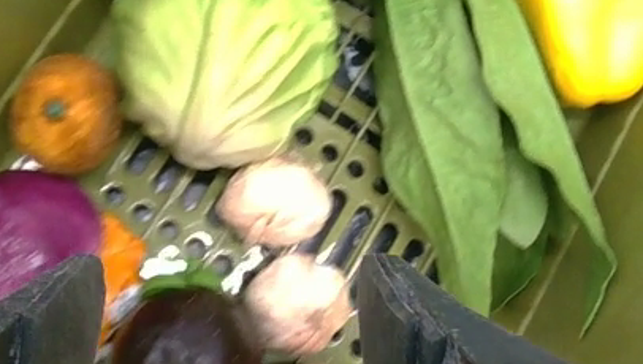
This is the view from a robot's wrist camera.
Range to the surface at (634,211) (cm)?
Around 30.1 centimetres.
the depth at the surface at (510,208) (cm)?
Around 30.3 centimetres.
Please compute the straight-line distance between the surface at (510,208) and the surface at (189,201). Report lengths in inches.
Around 6.0 inches.
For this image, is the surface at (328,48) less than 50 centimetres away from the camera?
Yes.
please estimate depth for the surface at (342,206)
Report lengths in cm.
Around 35.6 centimetres.
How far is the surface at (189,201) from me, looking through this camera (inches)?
Around 13.4 inches.
